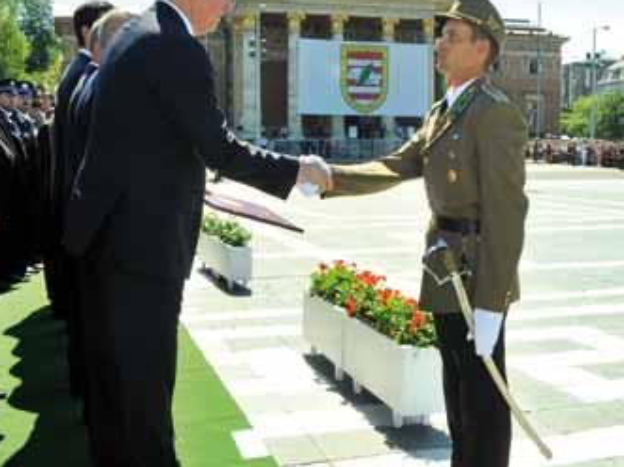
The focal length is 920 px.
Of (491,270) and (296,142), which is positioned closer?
(491,270)

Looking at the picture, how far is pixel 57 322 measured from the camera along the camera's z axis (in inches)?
293

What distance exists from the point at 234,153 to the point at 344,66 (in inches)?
2200

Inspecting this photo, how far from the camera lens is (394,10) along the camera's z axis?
63955 mm

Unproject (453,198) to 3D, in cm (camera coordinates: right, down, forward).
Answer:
(55, -14, 353)

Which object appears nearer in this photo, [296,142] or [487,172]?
[487,172]

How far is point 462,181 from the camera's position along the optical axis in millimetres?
3486

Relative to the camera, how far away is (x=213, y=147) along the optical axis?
324 cm

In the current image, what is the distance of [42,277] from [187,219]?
703cm

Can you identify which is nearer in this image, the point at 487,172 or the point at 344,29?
the point at 487,172

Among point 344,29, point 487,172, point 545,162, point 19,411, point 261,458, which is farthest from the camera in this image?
point 344,29

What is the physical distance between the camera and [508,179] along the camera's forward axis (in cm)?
336

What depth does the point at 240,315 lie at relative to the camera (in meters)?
8.64

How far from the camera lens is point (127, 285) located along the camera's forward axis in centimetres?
327

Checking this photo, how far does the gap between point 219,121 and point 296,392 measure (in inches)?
124

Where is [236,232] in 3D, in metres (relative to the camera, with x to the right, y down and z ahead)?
(-0.84, -0.01, 10.49)

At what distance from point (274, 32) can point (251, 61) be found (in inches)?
333

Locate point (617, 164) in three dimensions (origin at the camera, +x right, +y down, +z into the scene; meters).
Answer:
(17.14, -3.87, 50.25)

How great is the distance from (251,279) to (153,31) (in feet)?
24.8

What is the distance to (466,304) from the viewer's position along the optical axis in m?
3.46

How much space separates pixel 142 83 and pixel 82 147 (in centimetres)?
64

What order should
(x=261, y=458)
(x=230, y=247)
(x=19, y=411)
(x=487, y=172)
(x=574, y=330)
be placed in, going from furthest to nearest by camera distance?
(x=230, y=247), (x=574, y=330), (x=19, y=411), (x=261, y=458), (x=487, y=172)

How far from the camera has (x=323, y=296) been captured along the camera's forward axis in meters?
6.74
